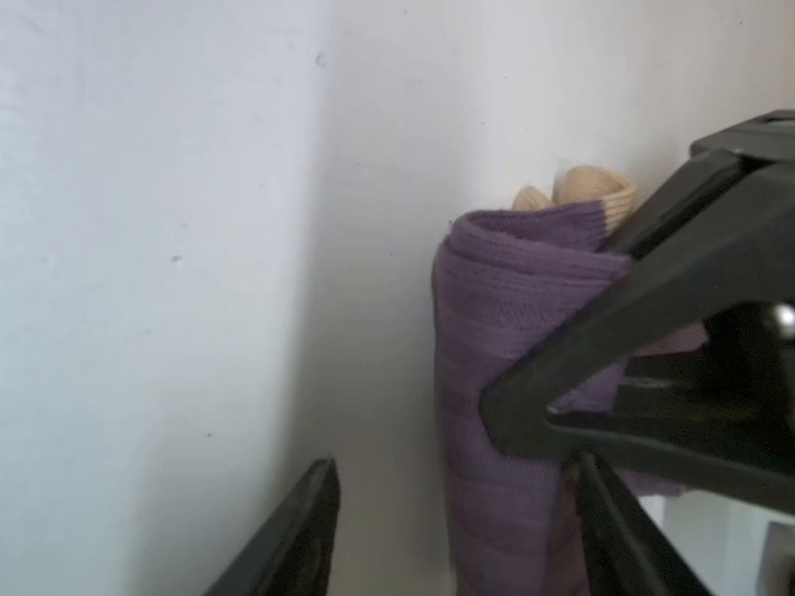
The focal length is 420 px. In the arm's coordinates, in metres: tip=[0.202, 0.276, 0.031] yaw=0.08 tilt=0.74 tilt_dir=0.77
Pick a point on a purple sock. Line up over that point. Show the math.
Purple sock: at (469, 366)
Where the gripper would land: (400, 438)
Error right in the image: about 0.008 m
Error up in the image: about 0.022 m
Image right, in the arm's axes = (cos(yaw), sin(yaw)) = (cos(0.08), sin(0.08)) = (0.997, 0.080)
Image up, in the arm's axes = (-sin(yaw), cos(yaw)) = (-0.080, 0.997)
Move = error right * image right + error up * image up = 0.008 * (0.997, 0.080) + 0.022 * (-0.080, 0.997) = (0.006, 0.023) m
New position = tip + move = (0.202, 0.276) + (0.006, 0.023) = (0.208, 0.299) m
Length of the move = sqrt(0.006^2 + 0.023^2) = 0.024 m
Lined up to begin with (within 0.02 m)? 0.024 >= 0.02, so no
